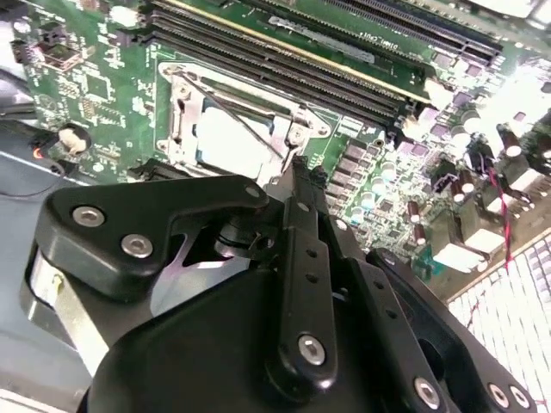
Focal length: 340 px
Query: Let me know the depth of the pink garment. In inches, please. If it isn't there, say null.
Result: null
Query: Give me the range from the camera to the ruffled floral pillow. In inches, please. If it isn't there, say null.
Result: null
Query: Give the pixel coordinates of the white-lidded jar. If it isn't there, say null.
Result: null
